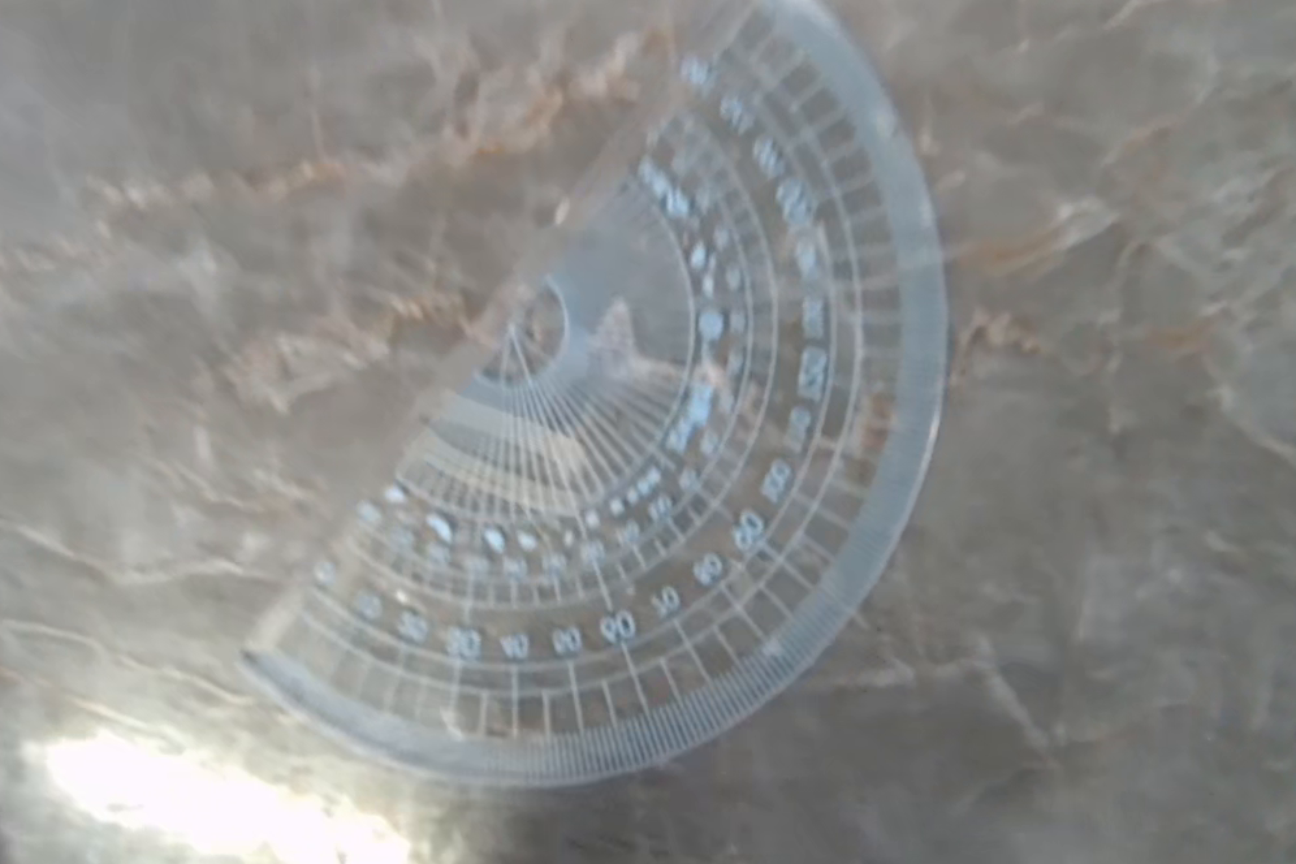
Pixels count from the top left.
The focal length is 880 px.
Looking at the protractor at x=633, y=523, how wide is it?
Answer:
0.057 meters
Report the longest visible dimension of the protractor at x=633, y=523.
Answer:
0.094 meters
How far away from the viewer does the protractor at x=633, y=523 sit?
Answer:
0.109 meters
